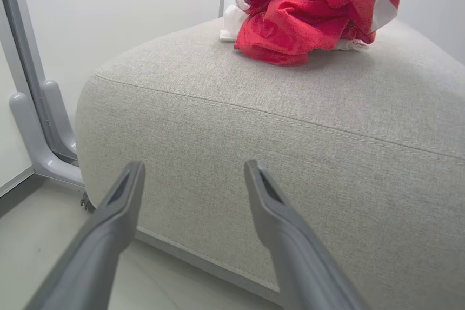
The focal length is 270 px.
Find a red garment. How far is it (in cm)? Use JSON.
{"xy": [321, 9], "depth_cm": 26.3}
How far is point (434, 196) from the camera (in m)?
0.211
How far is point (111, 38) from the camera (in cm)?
72.4
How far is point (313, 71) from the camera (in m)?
0.288
